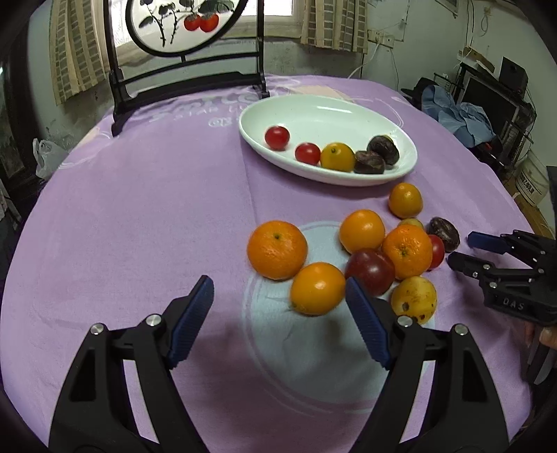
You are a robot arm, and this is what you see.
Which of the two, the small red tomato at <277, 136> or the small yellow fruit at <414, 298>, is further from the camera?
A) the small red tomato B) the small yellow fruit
A)
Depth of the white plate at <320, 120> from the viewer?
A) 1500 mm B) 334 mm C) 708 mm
B)
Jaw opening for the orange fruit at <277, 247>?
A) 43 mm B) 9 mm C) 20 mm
A)
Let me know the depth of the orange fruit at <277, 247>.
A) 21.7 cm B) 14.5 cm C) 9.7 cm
B)
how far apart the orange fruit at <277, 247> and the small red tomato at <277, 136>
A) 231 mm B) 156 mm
B)
